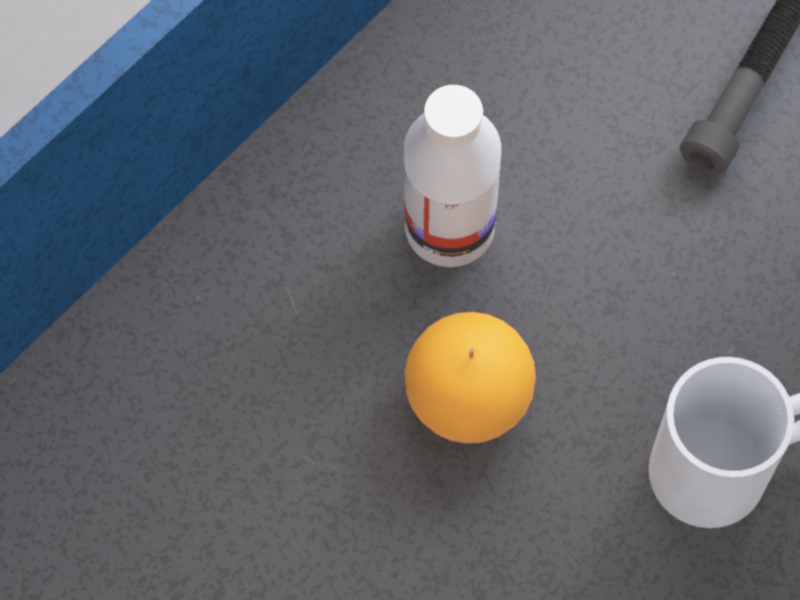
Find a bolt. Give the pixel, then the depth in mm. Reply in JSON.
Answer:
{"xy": [740, 93], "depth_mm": 1232}

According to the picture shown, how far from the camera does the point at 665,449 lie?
3.622ft

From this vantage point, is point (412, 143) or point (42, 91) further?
point (42, 91)

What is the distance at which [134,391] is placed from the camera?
1192 millimetres

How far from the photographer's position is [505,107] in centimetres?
125.8

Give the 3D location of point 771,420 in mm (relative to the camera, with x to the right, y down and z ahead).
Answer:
(199, 64, 1122)

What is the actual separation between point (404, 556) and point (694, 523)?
161mm

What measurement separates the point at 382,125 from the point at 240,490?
24.0 centimetres

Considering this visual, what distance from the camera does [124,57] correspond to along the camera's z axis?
107.0cm

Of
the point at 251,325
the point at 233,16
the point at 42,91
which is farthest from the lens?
the point at 42,91

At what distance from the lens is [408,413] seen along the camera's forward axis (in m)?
1.186

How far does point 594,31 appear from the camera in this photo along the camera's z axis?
127.7 cm

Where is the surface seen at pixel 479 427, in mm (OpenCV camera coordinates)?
(43, 69, 1133)

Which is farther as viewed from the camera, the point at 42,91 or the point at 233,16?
the point at 42,91

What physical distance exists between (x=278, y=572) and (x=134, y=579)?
0.260ft

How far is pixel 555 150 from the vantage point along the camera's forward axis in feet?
4.091

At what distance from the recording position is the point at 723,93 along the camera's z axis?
123.7 centimetres

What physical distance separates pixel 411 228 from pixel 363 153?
0.073 meters
